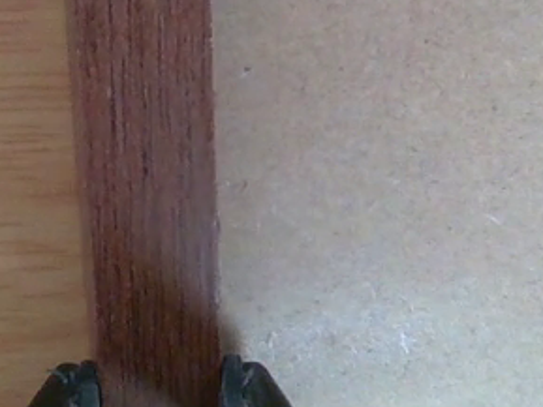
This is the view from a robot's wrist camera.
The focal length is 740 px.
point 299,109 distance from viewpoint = 10.4 cm.
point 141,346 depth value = 9.1 cm.
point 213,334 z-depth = 9.4 cm.
